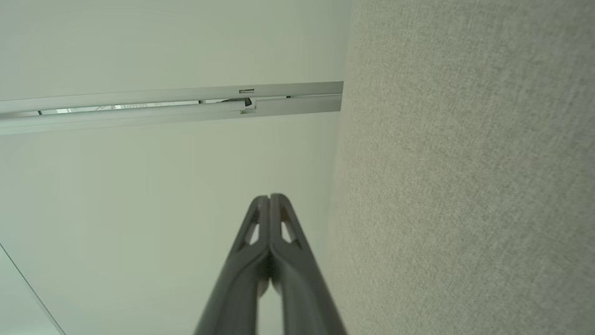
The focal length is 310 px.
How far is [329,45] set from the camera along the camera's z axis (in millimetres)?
701

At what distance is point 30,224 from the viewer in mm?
700

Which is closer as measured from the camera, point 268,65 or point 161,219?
point 268,65

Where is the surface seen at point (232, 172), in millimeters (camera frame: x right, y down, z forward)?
(-166, 13, 779)

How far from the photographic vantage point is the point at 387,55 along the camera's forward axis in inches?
11.25

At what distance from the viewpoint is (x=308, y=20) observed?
66.4 centimetres

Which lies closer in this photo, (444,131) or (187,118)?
(444,131)

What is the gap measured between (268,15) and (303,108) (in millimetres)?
217

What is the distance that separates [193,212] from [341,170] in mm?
524

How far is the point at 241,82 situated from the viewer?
0.703 metres

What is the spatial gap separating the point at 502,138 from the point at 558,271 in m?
0.067

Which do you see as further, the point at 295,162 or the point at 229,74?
the point at 295,162

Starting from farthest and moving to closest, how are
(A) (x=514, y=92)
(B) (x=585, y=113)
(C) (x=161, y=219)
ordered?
(C) (x=161, y=219), (A) (x=514, y=92), (B) (x=585, y=113)

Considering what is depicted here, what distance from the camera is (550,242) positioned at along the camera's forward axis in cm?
14.9

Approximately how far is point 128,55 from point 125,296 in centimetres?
72.1

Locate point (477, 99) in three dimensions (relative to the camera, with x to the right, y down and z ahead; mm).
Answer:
(100, -38, 186)

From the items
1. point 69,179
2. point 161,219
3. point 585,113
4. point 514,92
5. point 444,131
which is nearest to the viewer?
point 585,113

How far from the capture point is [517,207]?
16.5 centimetres

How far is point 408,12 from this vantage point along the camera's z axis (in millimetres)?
252

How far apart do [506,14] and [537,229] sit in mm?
106

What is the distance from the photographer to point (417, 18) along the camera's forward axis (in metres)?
0.241

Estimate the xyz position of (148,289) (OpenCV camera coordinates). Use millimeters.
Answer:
(-462, 381, 900)

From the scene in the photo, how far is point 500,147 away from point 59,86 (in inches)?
30.98
